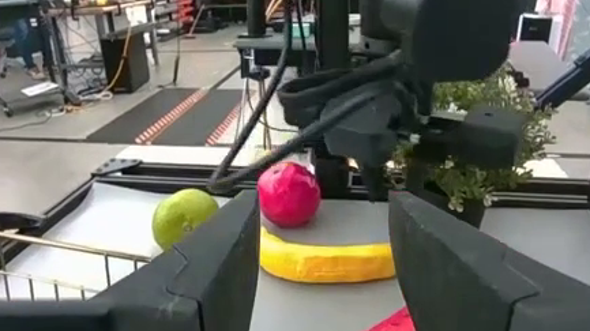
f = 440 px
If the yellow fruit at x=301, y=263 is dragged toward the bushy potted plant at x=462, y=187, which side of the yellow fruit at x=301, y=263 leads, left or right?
right

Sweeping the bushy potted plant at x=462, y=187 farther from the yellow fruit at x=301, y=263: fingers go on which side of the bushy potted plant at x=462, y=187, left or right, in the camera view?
left

